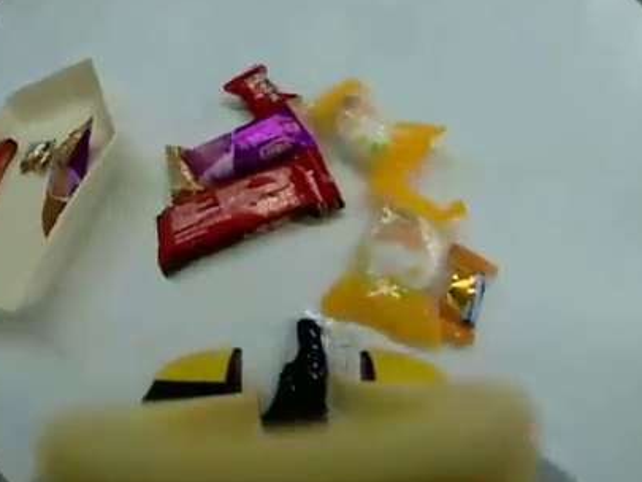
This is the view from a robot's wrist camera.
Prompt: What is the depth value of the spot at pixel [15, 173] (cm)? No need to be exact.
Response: From the lens, the spot at pixel [15, 173] is about 18cm away.

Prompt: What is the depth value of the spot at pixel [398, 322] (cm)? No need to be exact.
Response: From the lens, the spot at pixel [398, 322] is about 13cm away.

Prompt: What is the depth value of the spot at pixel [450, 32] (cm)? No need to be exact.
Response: From the lens, the spot at pixel [450, 32] is about 22cm away.

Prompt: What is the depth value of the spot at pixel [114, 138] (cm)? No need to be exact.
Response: From the lens, the spot at pixel [114, 138] is about 15cm away.

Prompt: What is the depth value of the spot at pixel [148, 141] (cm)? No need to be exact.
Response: From the lens, the spot at pixel [148, 141] is about 19cm away.

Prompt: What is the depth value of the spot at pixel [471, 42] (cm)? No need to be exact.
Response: From the lens, the spot at pixel [471, 42] is about 21cm away.

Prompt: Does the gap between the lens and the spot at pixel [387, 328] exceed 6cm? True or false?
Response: True.

